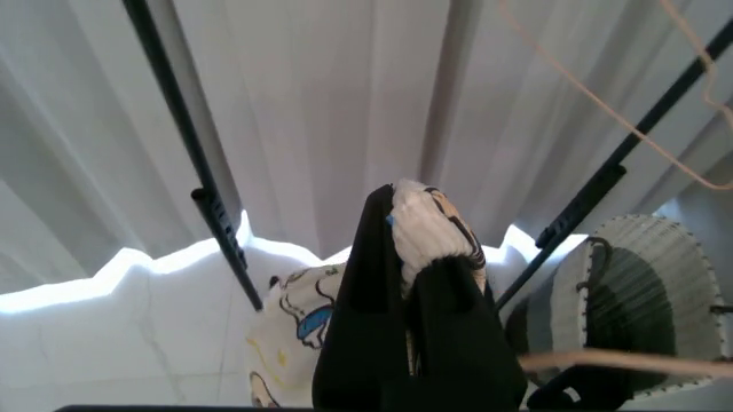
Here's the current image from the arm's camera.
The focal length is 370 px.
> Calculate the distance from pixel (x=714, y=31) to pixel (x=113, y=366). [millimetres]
They're about 1724 millimetres apart.
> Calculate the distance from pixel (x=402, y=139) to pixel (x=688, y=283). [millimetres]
They're about 808 millimetres apart.
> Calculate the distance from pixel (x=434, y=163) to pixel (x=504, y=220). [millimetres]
They're about 395 millimetres apart.
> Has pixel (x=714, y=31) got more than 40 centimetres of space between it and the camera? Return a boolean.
true
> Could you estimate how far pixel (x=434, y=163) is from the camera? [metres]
I'd estimate 1.091 metres.
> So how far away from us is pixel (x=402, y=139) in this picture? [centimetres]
It's 99.9 centimetres away.
